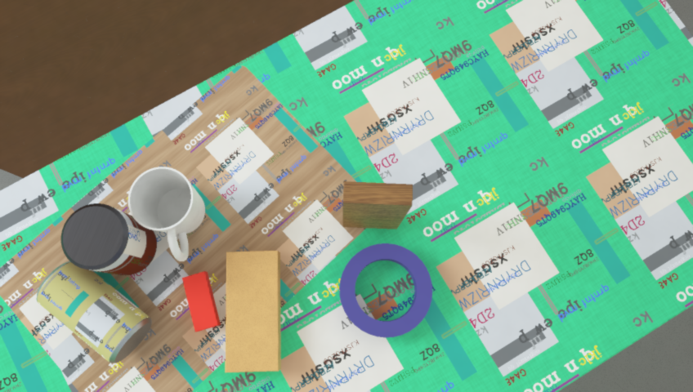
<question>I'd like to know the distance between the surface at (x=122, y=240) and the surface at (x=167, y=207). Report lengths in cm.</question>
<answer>12 cm</answer>
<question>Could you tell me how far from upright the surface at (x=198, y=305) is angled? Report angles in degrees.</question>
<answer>90°</answer>
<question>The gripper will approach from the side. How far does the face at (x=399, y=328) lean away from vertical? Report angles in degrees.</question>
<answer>90°</answer>
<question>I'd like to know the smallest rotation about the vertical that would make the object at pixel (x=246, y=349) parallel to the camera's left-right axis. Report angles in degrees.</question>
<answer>88°</answer>
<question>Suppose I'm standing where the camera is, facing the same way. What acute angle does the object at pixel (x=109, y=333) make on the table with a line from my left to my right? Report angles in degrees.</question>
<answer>37°</answer>
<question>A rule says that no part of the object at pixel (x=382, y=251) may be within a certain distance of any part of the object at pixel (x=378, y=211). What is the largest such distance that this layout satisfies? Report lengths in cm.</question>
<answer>2 cm</answer>
